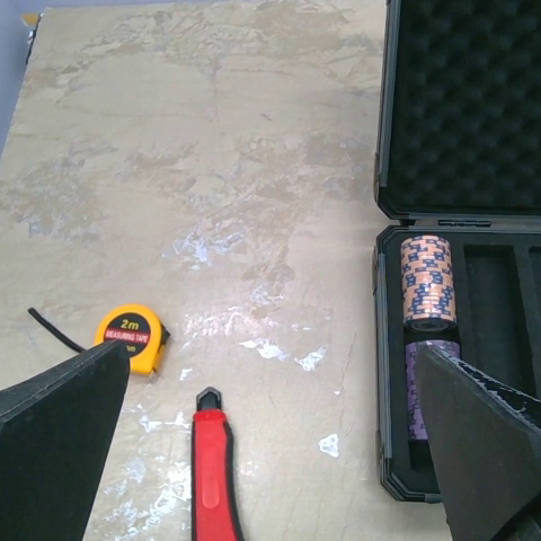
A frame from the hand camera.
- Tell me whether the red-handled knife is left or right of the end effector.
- left
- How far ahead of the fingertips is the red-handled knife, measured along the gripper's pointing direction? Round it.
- 5 cm
